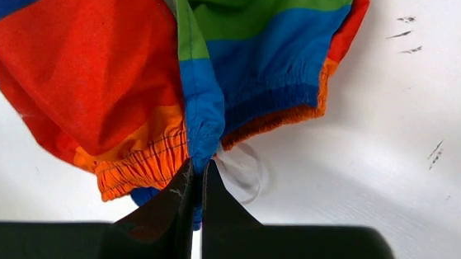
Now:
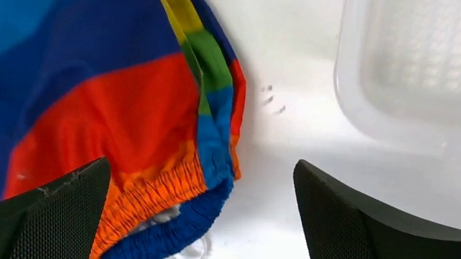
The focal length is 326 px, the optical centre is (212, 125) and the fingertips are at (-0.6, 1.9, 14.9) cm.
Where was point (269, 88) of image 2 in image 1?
[408, 19]
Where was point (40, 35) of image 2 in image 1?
out of view
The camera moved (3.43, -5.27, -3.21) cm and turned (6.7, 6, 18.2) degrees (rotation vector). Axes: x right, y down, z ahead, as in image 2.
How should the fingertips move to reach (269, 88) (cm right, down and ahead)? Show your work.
Same point in image 1: (408, 19)
Lens distortion: small
Without the rotation = (408, 19) rotated by (-6.7, -6, -18.2) degrees = (326, 18)
Shift in y = 18 - 88 = -70 px
Pixels from centre = 18 - 125 = -107 px
Depth = (focal length · move down - pixels from centre · move ahead) / shift = (326 · (-5.27) - (-107) · (-3.21)) / (-70) = (-1718.02 - 343.47) / (-70) = -2061.49 / (-70) = 29.4 cm
Right of the camera = (x - centre x) · depth / focal length = (269 - 212) · 29.4 / 326 = 5.1 cm
Down from the camera = (y - centre y) · depth / focal length = (88 - 125) · 29.4 / 326 = -3.3 cm
From the fingertips = (right, down, depth) - fingertips = (5.1, -3.3, 29.4) - (-0.6, 1.9, 14.9) = (5.7, -5.2, 14.5) cm
Is that point where the fingertips would close? no
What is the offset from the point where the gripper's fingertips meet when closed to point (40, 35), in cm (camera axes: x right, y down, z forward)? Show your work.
Same point in image 1: out of view, so can't triangulate
Estimated depth ≈ 31.0 cm
Right of the camera ≈ -16.5 cm
Down from the camera ≈ -8.7 cm
From the fingertips = (right, down, depth) - fingertips = (-16.5, -8.7, 31.0) - (-0.6, 1.9, 14.9) = (-15.9, -10.6, 16.1) cm
Is that point where the fingertips would close? no
